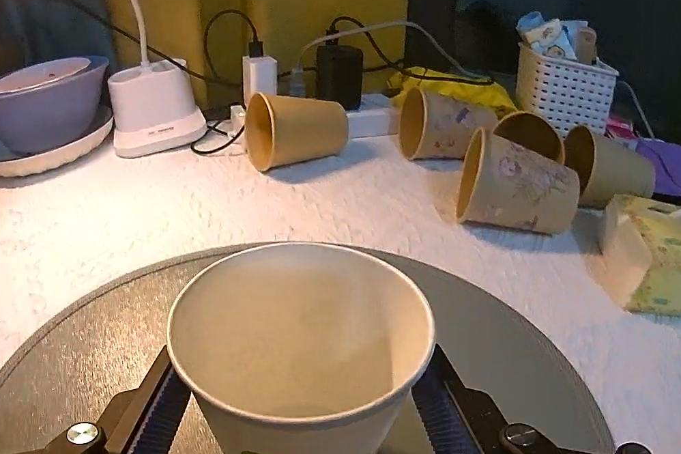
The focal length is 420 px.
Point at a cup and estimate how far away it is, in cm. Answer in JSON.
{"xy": [285, 130], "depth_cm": 34.0}
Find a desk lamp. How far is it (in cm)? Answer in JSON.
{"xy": [156, 115], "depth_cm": 42.7}
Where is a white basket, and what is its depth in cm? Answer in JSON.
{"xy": [570, 93], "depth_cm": 34.8}
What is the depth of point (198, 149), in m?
0.416
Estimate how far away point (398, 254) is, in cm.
27.5
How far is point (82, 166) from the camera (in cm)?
38.4
